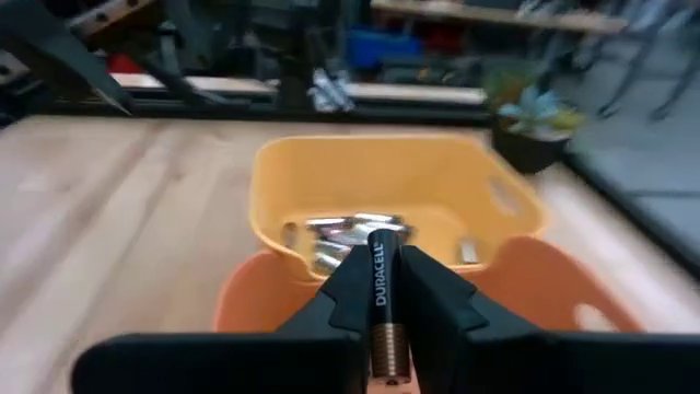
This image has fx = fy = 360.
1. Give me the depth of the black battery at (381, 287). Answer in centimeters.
Roughly 9.0 centimeters from the viewpoint.
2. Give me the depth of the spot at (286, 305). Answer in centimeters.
Roughly 20.8 centimeters from the viewpoint.
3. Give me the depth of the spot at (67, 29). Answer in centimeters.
Roughly 18.3 centimeters from the viewpoint.
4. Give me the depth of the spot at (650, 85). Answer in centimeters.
Roughly 322.7 centimeters from the viewpoint.
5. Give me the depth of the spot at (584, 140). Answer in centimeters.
Roughly 253.9 centimeters from the viewpoint.
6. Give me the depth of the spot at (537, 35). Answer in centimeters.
Roughly 265.0 centimeters from the viewpoint.
